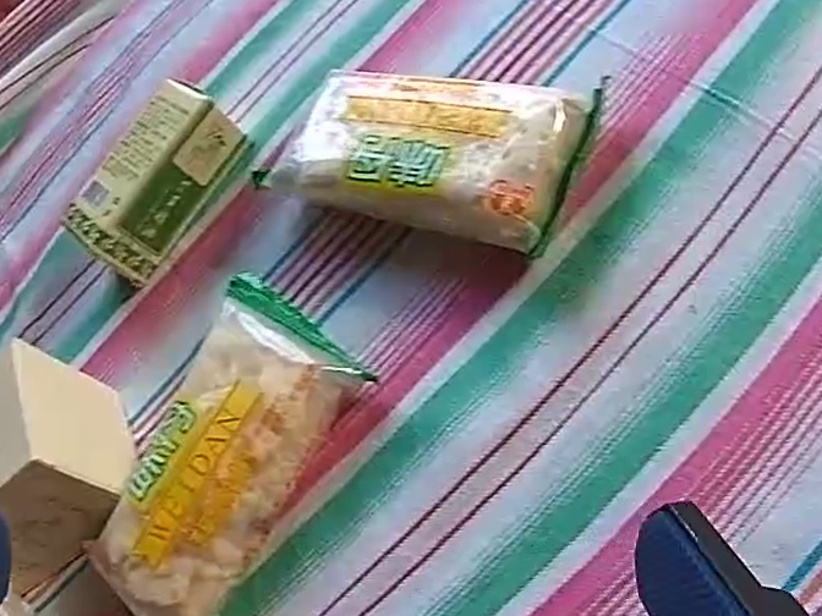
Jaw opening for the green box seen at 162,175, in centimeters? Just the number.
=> 4.1
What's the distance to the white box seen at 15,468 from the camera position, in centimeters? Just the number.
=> 19.7
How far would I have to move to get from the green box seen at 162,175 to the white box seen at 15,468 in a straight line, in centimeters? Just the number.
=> 11.4
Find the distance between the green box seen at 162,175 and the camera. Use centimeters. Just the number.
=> 26.0
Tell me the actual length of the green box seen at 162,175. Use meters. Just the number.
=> 0.068
